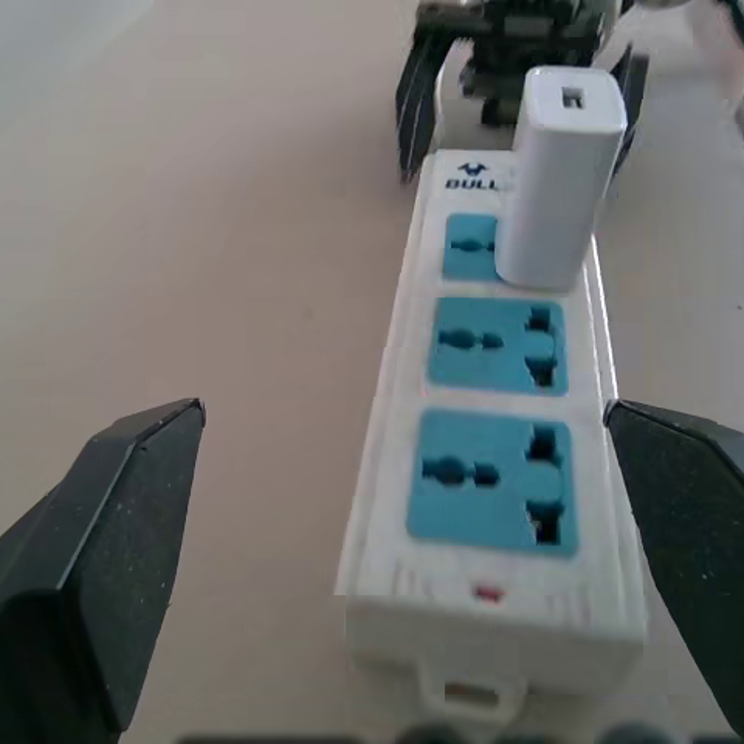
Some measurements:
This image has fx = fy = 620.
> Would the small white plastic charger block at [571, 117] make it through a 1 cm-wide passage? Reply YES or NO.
NO
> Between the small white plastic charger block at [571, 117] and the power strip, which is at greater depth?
small white plastic charger block
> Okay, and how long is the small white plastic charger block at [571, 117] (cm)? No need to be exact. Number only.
5
